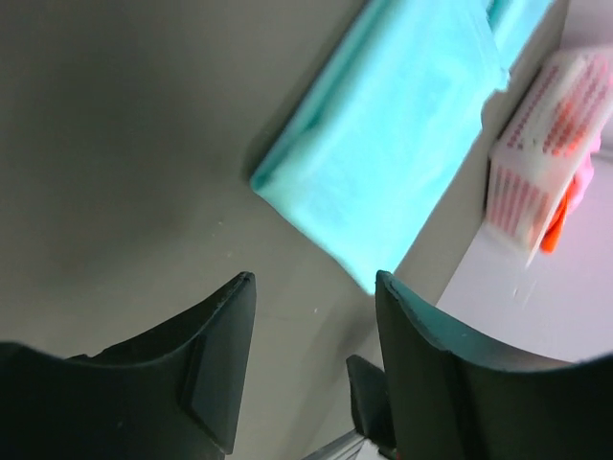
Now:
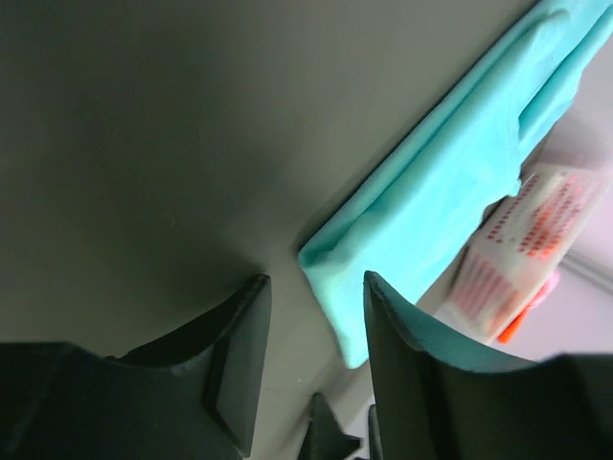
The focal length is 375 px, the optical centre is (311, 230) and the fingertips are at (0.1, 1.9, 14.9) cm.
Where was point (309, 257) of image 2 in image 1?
[260, 181]
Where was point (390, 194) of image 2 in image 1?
[328, 106]
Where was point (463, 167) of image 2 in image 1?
[427, 67]
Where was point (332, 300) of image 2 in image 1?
[299, 215]
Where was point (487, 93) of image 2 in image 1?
out of view
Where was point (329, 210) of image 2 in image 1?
[270, 135]
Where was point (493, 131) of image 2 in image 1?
[453, 21]
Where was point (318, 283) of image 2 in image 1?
[278, 202]
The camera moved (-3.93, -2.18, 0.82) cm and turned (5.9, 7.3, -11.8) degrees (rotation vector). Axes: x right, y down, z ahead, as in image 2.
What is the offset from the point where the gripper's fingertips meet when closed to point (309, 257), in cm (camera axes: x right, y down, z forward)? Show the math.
Match in image 1: (260, 181)
Lens distortion: small
Without the rotation = (260, 181) rotated by (-5.9, -7.3, 11.8) degrees = (219, 204)
Shift in x = 219 - 309 = -90 px
Pixels from centre = 219 - 311 = -92 px
Depth = (focal length * move right - pixels from centre * move ahead) / shift = (375 * (-3.93) - (-92) * 0.82) / (-90) = (-1473.75 - (-75.44)) / (-90) = -1398.31 / (-90) = 15.5 cm
Right of the camera = (x - centre x) * depth / focal length = (309 - 311) * 15.5 / 375 = -0.1 cm
Down from the camera = (y - centre y) * depth / focal length = (257 - 230) * 15.5 / 375 = 1.1 cm
Offset = (right, down, depth) - fingertips = (-0.1, 1.1, 15.5) - (0.1, 1.9, 14.9) = (-0.2, -0.8, 0.6) cm
Is that point where the fingertips would close? maybe
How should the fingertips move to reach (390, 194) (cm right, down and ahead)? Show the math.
Match in image 1: (328, 106)
Lens distortion: small
Without the rotation = (328, 106) rotated by (-5.9, -7.3, 11.8) degrees = (301, 149)
Shift in x = 301 - 390 = -89 px
Pixels from centre = 301 - 311 = -10 px
Depth = (focal length * move right - pixels from centre * move ahead) / shift = (375 * (-3.93) - (-10) * 0.82) / (-89) = (-1473.75 - (-8.2)) / (-89) = -1465.55 / (-89) = 16.5 cm
Right of the camera = (x - centre x) * depth / focal length = (390 - 311) * 16.5 / 375 = 3.5 cm
Down from the camera = (y - centre y) * depth / focal length = (194 - 230) * 16.5 / 375 = -1.6 cm
Offset = (right, down, depth) - fingertips = (3.5, -1.6, 16.5) - (0.1, 1.9, 14.9) = (3.4, -3.5, 1.6) cm
Is that point where the fingertips would close? no
